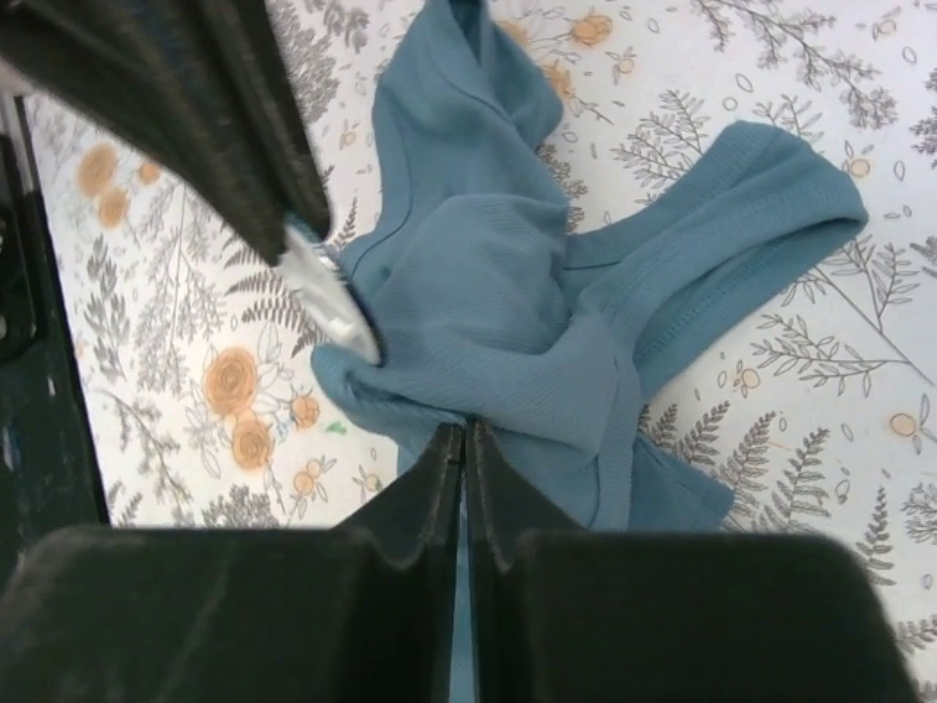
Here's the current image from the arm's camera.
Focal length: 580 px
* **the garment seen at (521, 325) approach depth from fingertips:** 5.5 cm.
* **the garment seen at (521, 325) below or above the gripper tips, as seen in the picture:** Above.
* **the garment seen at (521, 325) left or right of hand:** Right.
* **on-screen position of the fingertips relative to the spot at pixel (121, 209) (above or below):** Below.
